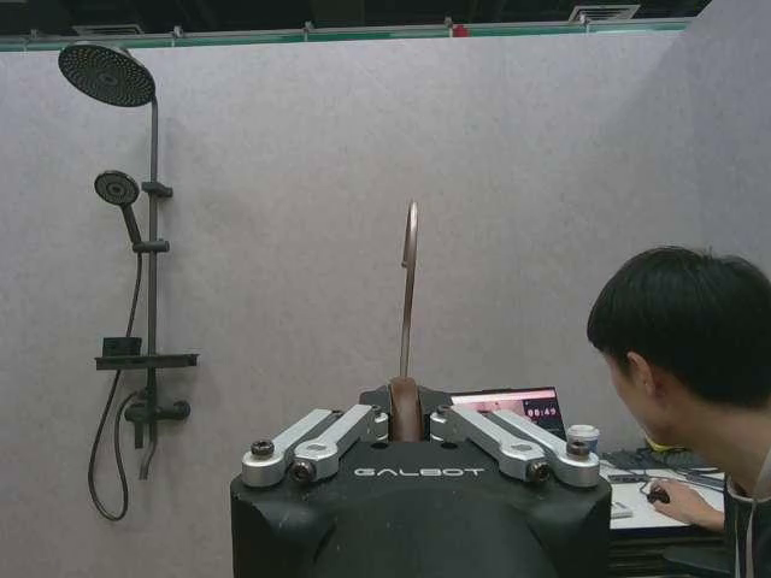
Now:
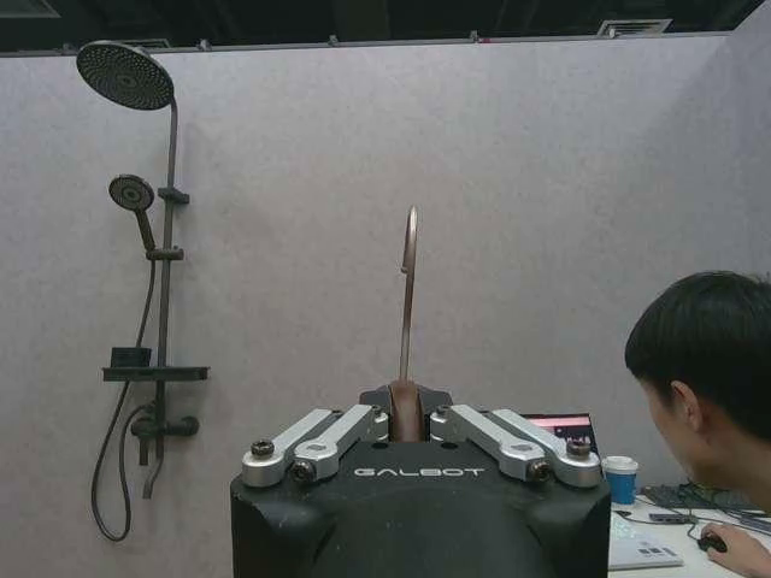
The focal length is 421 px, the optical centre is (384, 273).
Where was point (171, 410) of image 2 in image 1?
[163, 395]
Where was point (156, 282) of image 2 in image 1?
[143, 273]
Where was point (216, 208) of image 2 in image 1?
[199, 201]
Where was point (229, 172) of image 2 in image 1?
[211, 166]
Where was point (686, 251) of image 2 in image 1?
[644, 234]
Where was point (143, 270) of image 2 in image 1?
[131, 262]
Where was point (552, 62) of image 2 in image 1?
[520, 55]
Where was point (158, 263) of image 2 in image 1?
[144, 255]
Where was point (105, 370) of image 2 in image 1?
[97, 359]
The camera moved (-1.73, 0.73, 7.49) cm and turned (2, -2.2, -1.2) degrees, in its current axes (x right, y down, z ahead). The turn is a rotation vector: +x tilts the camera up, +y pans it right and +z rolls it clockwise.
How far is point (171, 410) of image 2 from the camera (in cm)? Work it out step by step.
In image 1: (163, 395)
Lens distortion: small
Corrected for the turn = (163, 395) rotated by (-2, 2.2, 1.2) degrees = (178, 404)
Disparity in x = 178 - 171 = 7 px, too small to triangulate
Depth by eye ≈ 128.1 cm
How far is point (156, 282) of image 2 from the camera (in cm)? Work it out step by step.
In image 1: (143, 273)
Lens distortion: small
Corrected for the turn = (143, 273) rotated by (-2, 2.2, 1.2) degrees = (164, 283)
Disparity in x = 164 - 156 = 8 px, too small to triangulate
Depth by eye ≈ 133.8 cm
